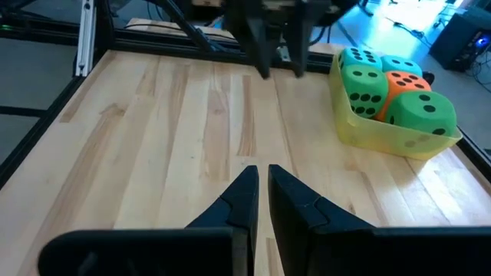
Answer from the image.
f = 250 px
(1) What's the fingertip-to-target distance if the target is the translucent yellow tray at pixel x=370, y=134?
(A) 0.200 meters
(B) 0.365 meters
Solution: (B)
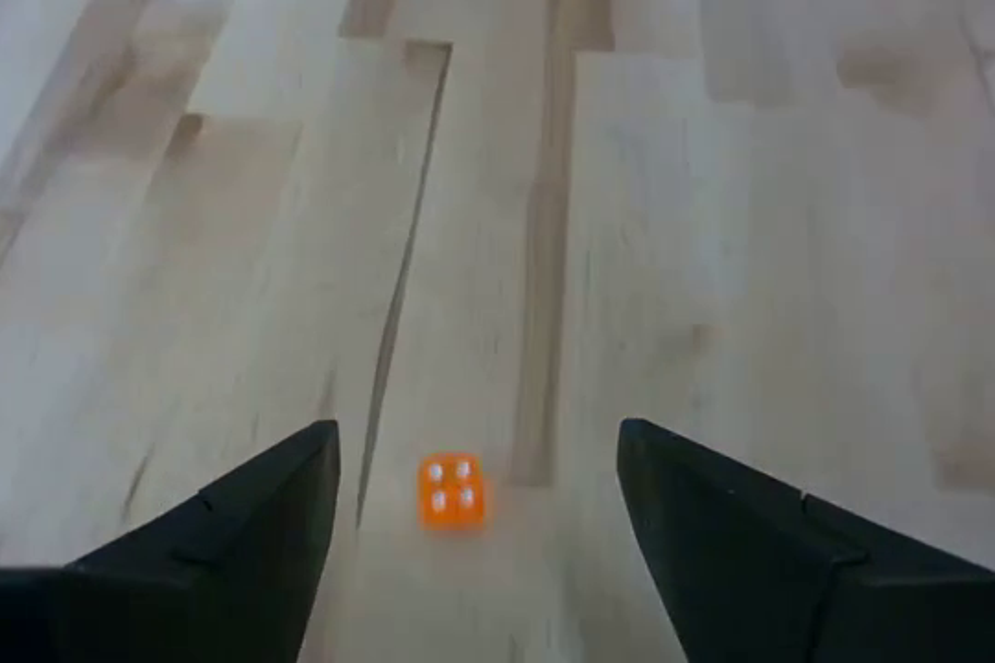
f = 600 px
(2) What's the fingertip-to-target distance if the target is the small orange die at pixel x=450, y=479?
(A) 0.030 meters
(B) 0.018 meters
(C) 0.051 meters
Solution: (A)
